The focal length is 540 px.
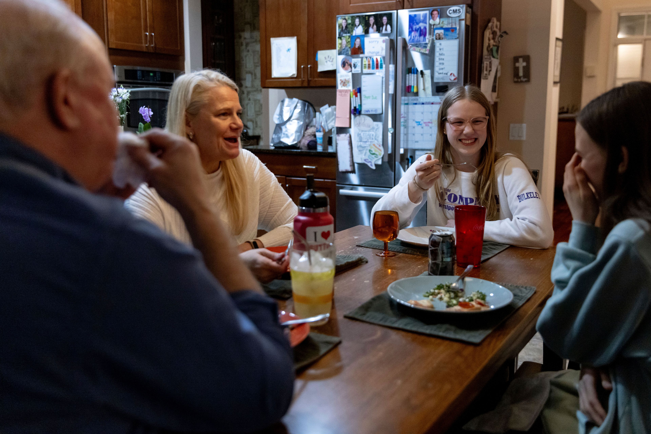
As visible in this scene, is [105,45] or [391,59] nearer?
[391,59]

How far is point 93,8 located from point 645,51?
22.3 feet

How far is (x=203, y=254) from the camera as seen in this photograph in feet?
2.34

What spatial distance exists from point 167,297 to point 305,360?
14.5 inches

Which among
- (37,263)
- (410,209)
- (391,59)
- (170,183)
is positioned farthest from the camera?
(391,59)

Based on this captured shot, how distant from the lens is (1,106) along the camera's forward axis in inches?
22.5

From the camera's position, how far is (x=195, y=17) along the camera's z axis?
17.2ft

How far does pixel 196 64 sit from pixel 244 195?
155 inches

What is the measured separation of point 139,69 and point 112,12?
19.8 inches

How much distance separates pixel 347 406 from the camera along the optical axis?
0.74 metres

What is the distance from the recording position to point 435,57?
344cm

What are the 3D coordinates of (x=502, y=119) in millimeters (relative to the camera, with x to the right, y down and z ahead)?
(1295, -713, 3961)

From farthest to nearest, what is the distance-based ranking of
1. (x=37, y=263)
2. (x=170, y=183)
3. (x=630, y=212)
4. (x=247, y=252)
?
(x=247, y=252) → (x=630, y=212) → (x=170, y=183) → (x=37, y=263)

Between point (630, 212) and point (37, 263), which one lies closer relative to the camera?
point (37, 263)

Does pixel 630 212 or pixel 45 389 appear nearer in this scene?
pixel 45 389

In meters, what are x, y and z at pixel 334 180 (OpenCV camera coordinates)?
(0.06, -0.27, 4.01)

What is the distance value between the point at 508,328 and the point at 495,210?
1.03 m

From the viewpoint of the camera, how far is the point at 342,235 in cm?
188

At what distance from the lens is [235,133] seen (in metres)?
1.74

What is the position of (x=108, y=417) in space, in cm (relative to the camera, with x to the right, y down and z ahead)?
(-24, 22, 60)

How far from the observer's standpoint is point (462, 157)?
211 centimetres

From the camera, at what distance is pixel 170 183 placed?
745 millimetres

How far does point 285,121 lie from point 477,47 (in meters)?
1.76
